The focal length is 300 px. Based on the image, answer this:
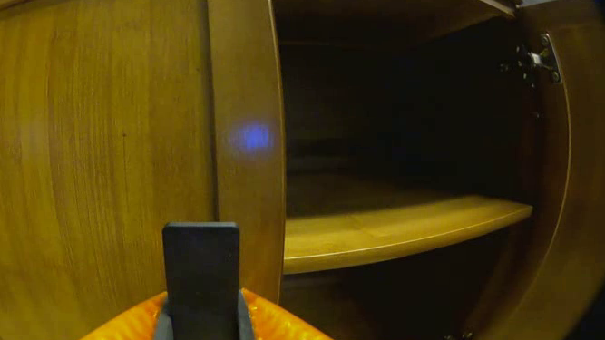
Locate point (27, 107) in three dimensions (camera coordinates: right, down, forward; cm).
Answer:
(-14.0, -3.8, 9.7)

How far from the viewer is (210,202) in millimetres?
135

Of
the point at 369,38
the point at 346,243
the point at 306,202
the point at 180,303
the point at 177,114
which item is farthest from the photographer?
the point at 369,38

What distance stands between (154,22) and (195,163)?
0.085 m

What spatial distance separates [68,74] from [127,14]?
4.8cm

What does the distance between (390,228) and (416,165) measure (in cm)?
28.6

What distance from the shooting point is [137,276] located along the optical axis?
13.0 cm

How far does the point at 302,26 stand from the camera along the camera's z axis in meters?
0.347

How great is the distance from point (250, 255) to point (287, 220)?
0.088 metres

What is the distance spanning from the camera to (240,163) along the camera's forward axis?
0.441 feet

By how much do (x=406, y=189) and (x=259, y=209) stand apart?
9.49 inches

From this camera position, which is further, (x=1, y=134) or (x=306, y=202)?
(x=306, y=202)

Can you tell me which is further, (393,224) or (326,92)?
(326,92)

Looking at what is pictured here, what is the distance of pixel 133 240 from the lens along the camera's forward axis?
0.415ft

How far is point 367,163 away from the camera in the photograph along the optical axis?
0.519m

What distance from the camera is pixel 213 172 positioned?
5.23 inches

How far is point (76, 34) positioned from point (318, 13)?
0.261 metres

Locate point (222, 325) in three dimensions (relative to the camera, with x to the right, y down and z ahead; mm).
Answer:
(-29, 79, 108)

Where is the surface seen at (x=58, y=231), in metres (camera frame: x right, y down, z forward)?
(-0.128, 0.042, 0.113)

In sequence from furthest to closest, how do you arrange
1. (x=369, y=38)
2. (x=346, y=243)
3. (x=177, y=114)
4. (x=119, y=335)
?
(x=369, y=38), (x=346, y=243), (x=177, y=114), (x=119, y=335)

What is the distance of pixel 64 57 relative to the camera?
0.100m

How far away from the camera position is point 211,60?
0.402ft
